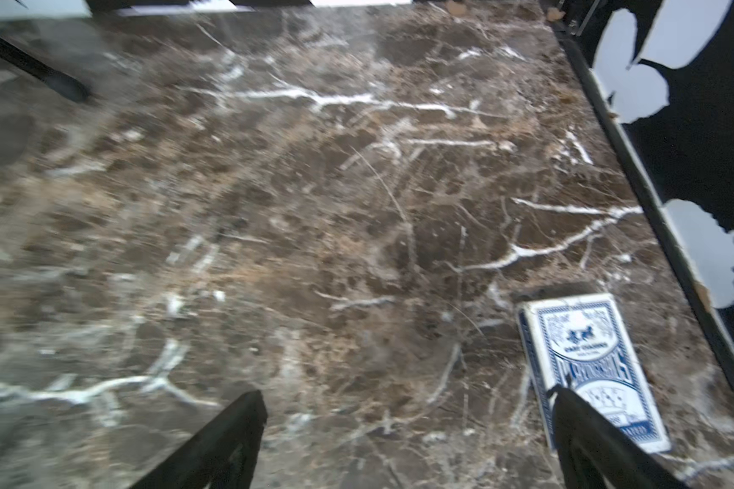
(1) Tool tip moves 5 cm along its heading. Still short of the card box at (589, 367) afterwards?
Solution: yes
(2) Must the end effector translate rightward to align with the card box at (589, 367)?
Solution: yes
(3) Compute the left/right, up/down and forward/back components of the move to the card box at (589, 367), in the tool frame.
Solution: right by 12.2 cm, down by 6.5 cm, forward by 7.2 cm
